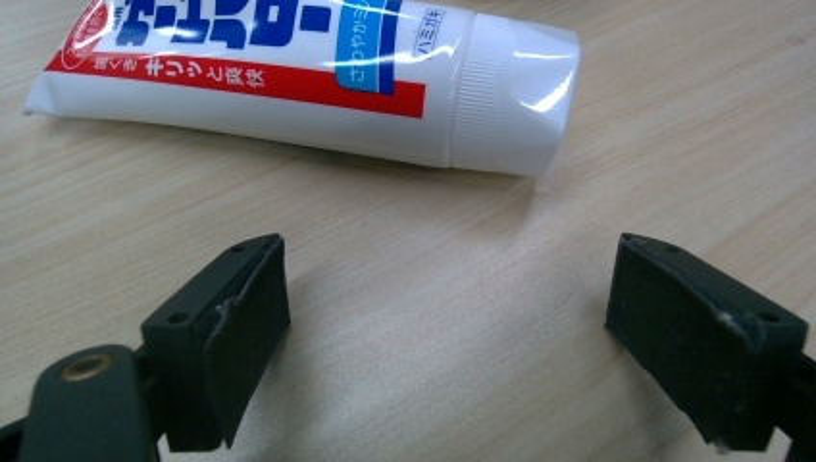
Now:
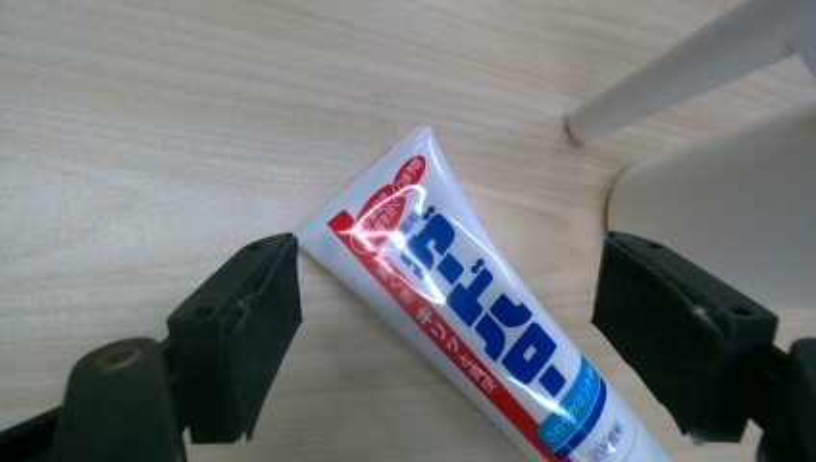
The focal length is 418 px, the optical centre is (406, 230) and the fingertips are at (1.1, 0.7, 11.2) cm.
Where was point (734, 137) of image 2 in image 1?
out of view
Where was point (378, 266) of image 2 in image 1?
[94, 63]
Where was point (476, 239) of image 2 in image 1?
out of view
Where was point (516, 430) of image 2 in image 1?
[316, 105]
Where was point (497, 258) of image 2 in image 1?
out of view
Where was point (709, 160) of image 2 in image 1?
out of view
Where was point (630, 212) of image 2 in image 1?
out of view
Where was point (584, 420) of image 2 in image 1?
[380, 25]
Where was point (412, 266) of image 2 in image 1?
[130, 43]
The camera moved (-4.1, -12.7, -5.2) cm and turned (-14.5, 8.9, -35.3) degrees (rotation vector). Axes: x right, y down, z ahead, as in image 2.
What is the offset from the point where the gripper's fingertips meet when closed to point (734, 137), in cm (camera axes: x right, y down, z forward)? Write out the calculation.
Same point in image 1: out of view, so can't triangulate
Estimated depth ≈ 15.5 cm
Right of the camera = (x - centre x) × depth / focal length = (734 - 406) × 15.5 / 418 = 12.2 cm
Down from the camera = (y - centre y) × depth / focal length = (137 - 230) × 15.5 / 418 = -3.4 cm
Offset = (right, down, depth) - fingertips = (12.2, -3.4, 15.5) - (1.1, 0.7, 11.2) = (11.1, -4.1, 4.3) cm
Would the fingertips close on that exact spot? no
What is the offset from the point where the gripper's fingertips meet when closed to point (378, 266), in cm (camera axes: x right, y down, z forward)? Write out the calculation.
Same point in image 1: (94, 63)
Lens distortion: small
Corrected for the turn = (94, 63) rotated by (14.5, -8.9, 35.3) degrees = (153, -354)
Parallax in y = -354 - 266 = -620 px
Pixels from centre = -354 - 230 = -584 px
Depth = (focal length × move down - pixels from centre × move ahead) / parallax = (418 × (-12.7) - (-584) × (-5.2)) / (-620) = (-5308.6 - 3036.8) / (-620) = -8345.4 / (-620) = 13.5 cm
Right of the camera = (x - centre x) × depth / focal length = (378 - 406) × 13.5 / 418 = -0.9 cm
Down from the camera = (y - centre y) × depth / focal length = (266 - 230) × 13.5 / 418 = 1.2 cm
Offset = (right, down, depth) - fingertips = (-0.9, 1.2, 13.5) - (1.1, 0.7, 11.2) = (-2.0, 0.5, 2.3) cm
Would the fingertips close on that exact spot? no
